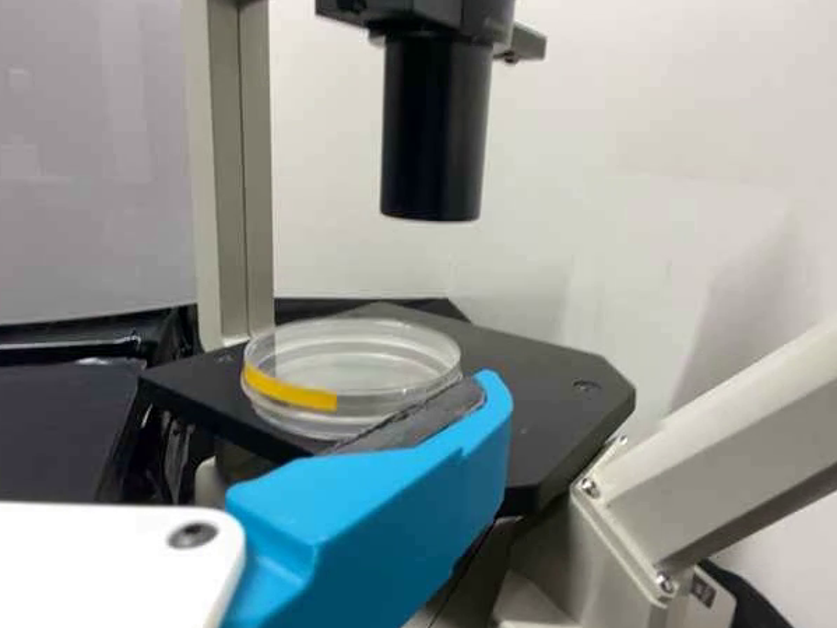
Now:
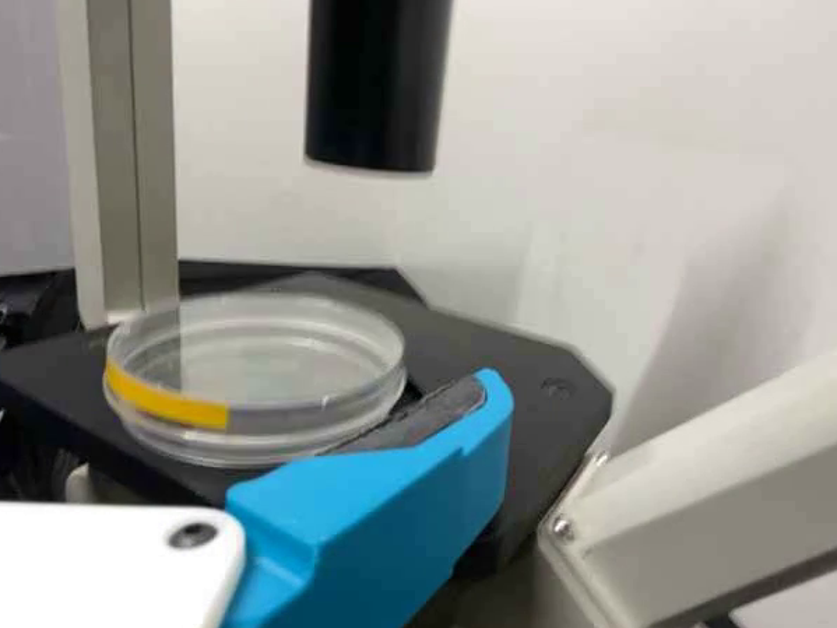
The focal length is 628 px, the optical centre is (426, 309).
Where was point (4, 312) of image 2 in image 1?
[139, 341]
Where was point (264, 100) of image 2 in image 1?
[322, 146]
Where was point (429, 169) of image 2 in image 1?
[475, 218]
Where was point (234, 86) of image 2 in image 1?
[294, 135]
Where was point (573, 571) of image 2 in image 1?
[600, 519]
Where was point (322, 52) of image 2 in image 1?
[394, 132]
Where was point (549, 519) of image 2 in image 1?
[579, 481]
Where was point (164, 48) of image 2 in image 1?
[261, 124]
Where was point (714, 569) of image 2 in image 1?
[703, 509]
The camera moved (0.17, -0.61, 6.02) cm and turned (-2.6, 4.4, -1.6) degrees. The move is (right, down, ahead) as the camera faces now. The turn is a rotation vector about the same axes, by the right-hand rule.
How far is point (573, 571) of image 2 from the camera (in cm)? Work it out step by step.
In image 1: (600, 519)
Lens distortion: small
With the camera's turn undone = (600, 519) rotated by (2.6, -4.4, 1.6) degrees = (542, 488)
Parallax in y = 488 − 571 = -83 px
Pixels from centre = 488 − 309 = 179 px
Depth = (focal length × move down − pixels from centre × move ahead) / parallax = (628 × (-0.61) − 179 × 6.02) / (-83) = (-383.08 − 1077.58) / (-83) = -1460.66 / (-83) = 17.6 cm
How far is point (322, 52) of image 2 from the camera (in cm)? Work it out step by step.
In image 1: (394, 132)
Lens distortion: small
With the camera's turn undone = (394, 132) rotated by (2.6, -4.4, 1.6) degrees = (350, 98)
Parallax in y = 98 − 52 = 46 px
Pixels from centre = 98 − 309 = -211 px
Depth = (focal length × move down − pixels from centre × move ahead) / parallax = (628 × (-0.61) − (-211) × 6.02) / 46 = (-383.08 − (-1270.22)) / 46 = 887.14 / 46 = 19.3 cm
